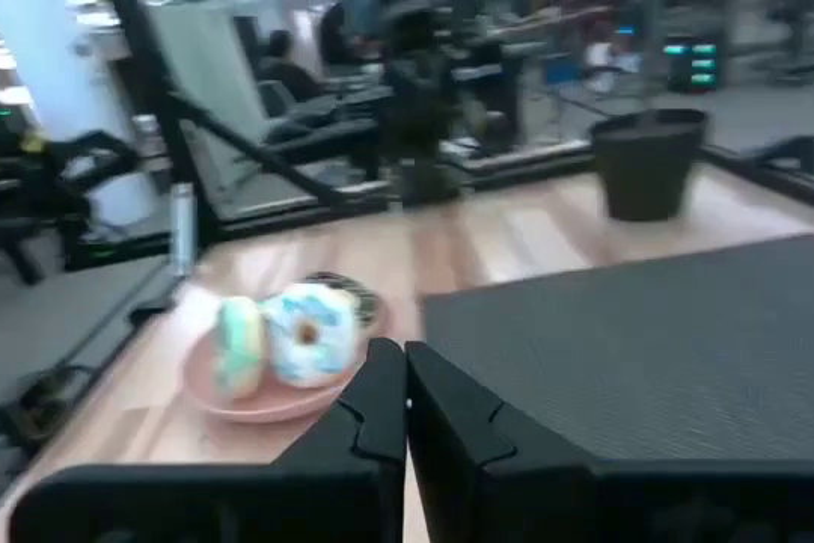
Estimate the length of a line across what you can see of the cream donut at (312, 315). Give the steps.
Real size ~ 7.2 cm
Opposite edges: (269, 340), (359, 329)
Apparent size = sqrt((359 - 269)**2 + (340 - 329)**2) = 91 px
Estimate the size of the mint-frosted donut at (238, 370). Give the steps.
Real size ~ 7.9 cm
Opposite edges: (237, 399), (243, 297)
Apparent size = sqrt((243 - 237)**2 + (399 - 297)**2) = 102 px
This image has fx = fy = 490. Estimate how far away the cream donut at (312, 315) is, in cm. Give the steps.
Distance from the camera = focal length * real size / apparent size = 490 * 7.2 / 91 = 38.8 cm
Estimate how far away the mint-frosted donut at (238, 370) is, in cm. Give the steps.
Distance from the camera = focal length * real size / apparent size = 490 * 7.9 / 102 = 38.0 cm
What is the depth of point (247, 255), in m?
0.726
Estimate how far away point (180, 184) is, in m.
0.758
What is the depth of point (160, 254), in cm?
80.5
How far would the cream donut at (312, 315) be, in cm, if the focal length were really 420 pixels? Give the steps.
Distance from the camera = focal length * real size / apparent size = 420 * 7.2 / 91 = 33.2 cm
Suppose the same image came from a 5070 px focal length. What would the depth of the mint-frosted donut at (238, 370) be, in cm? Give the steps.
Distance from the camera = focal length * real size / apparent size = 5070 * 7.9 / 102 = 392.7 cm
